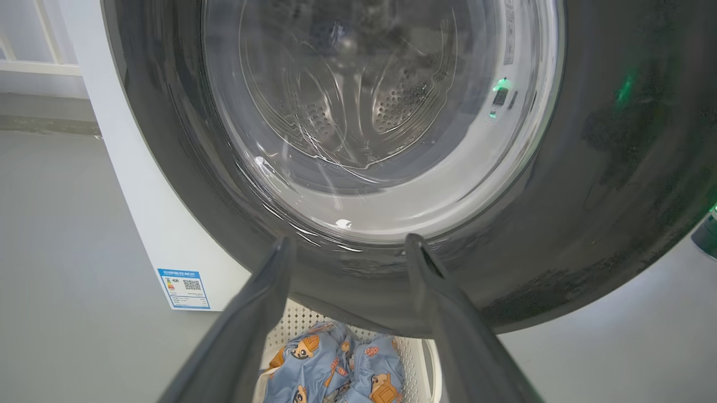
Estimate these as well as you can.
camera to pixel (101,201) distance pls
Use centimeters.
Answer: 75.4 centimeters
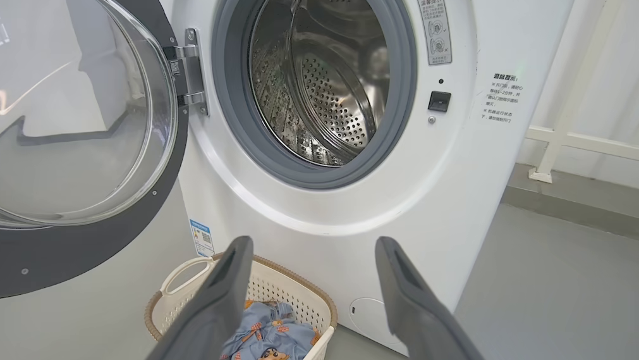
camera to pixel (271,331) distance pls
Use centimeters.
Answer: 47.5 centimeters
